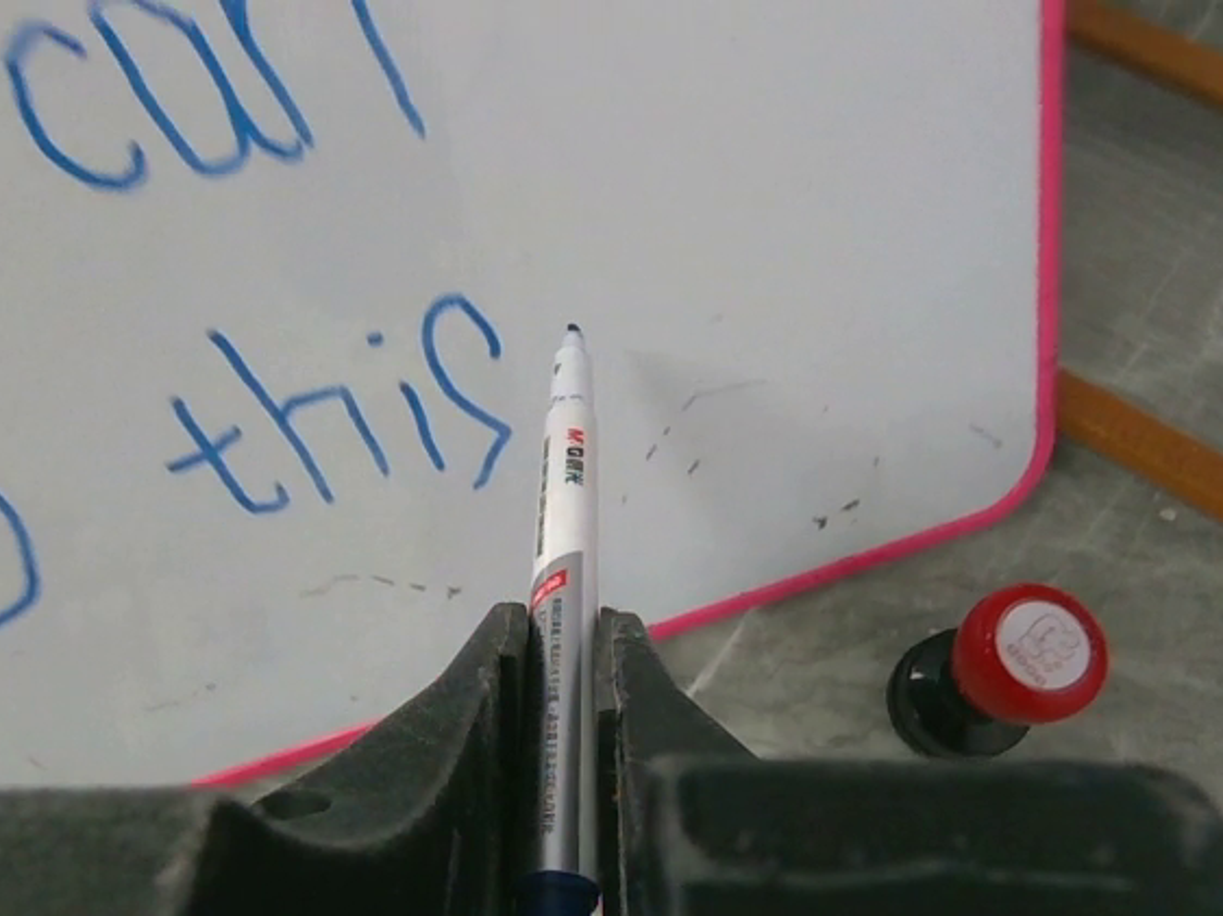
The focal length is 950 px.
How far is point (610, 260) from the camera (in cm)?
21.9
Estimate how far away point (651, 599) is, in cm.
27.7
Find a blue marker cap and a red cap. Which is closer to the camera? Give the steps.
Blue marker cap: at (556, 897), depth ≈ 10.3 cm
Red cap: at (1030, 662), depth ≈ 23.3 cm
Depths: 10.3 < 23.3
Answer: blue marker cap
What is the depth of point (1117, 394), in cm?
34.4
